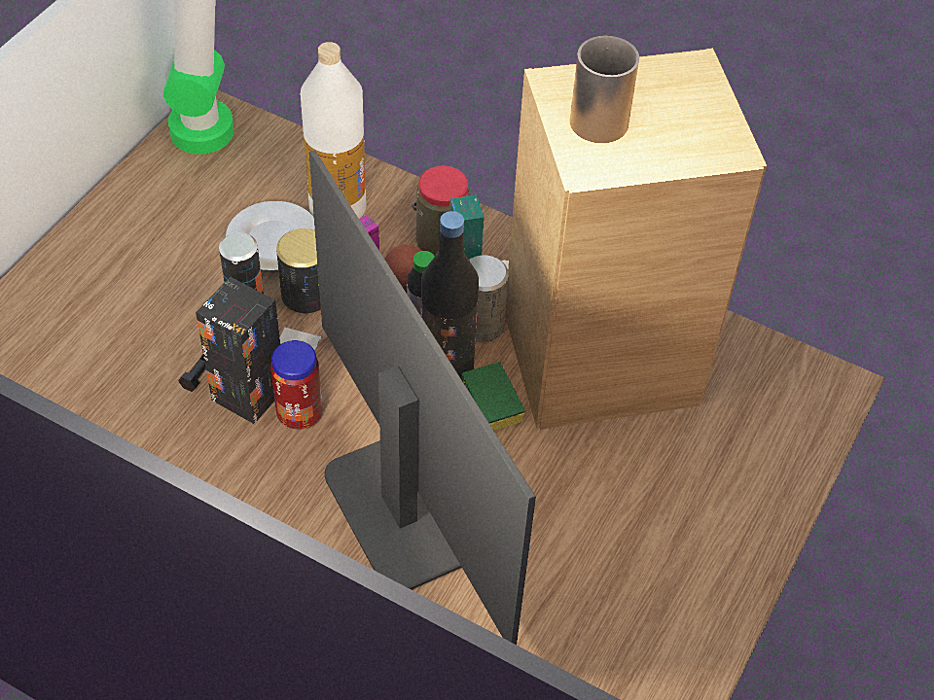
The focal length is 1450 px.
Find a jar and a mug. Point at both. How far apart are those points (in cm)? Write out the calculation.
Jar: at (296, 384), depth ~ 188.9 cm
Mug: at (603, 93), depth ~ 161.1 cm
Difference in the image plane ~ 50.1 cm
Depth difference = 188.9 - 161.1 = 27.8 cm
Total distance = sqrt(difference in the image plane**2 + depth difference**2) = sqrt(50.1**2 + 27.8**2) = 57.3 cm
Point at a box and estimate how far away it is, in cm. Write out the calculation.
Position in the image: (239, 347)
Edges: (203, 354), (276, 346)
Size in the image = sqrt((276 - 203)**2 + (354 - 346)**2) = 73 px
Actual size ~ 9.7 cm
Depth = focal length * actual size / size in the image = 1450 * 9.7 / 73 = 192.7 cm
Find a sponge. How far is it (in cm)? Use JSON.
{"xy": [494, 395], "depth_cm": 198.8}
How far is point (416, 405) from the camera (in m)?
1.676
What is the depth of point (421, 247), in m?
2.170
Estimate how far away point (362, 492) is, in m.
1.905
